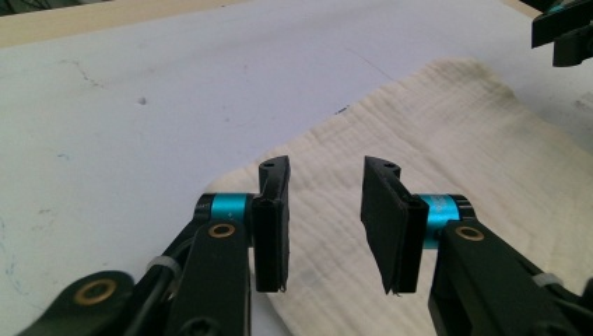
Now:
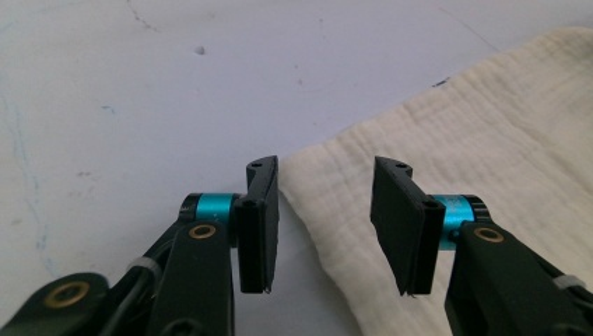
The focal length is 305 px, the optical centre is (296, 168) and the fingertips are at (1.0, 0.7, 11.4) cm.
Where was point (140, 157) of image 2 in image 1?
[94, 193]
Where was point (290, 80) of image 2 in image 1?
[219, 119]
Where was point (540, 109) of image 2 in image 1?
[421, 124]
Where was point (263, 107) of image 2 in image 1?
[197, 143]
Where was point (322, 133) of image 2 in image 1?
[245, 159]
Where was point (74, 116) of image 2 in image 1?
[33, 165]
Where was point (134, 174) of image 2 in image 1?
[89, 207]
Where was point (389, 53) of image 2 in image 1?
[301, 90]
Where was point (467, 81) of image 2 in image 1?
[364, 107]
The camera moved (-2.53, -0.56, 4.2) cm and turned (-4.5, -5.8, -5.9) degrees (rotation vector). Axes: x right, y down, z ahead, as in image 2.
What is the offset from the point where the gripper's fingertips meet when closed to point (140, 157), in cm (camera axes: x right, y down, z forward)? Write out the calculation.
Same point in image 1: (94, 193)
Lens distortion: small
Corrected for the turn = (94, 193) rotated by (4.5, 5.8, 5.9) degrees = (136, 150)
Disparity in y = 150 - 157 = -7 px, too small to triangulate
Depth ≈ 13.3 cm
Right of the camera = (x - centre x) * depth / focal length = (140 - 296) * 13.3 / 305 = -6.8 cm
Down from the camera = (y - centre y) * depth / focal length = (157 - 168) * 13.3 / 305 = -0.5 cm
From the fingertips = (right, down, depth) - fingertips = (-6.8, -0.5, 13.3) - (1.0, 0.7, 11.4) = (-7.8, -1.2, 1.9) cm
Between the fingers? no
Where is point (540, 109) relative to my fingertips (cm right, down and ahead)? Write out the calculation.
Same point in image 1: (421, 124)
Lens distortion: small
Corrected for the turn = (421, 124) rotated by (4.5, 5.8, 5.9) degrees = (466, 112)
Disparity in x = 466 - 540 = -74 px
Pixels from centre = 466 - 296 = 170 px
Depth = (focal length * move right - pixels from centre * move ahead) / disparity = (305 * (-2.53) - 170 * 4.2) / (-74) = (-771.65 - 714) / (-74) = -1485.65 / (-74) = 20.1 cm
Right of the camera ≈ 16.3 cm
Down from the camera ≈ -3.9 cm
From the fingertips = (right, down, depth) - fingertips = (16.3, -3.9, 20.1) - (1.0, 0.7, 11.4) = (15.3, -4.6, 8.7) cm
Between the fingers? no
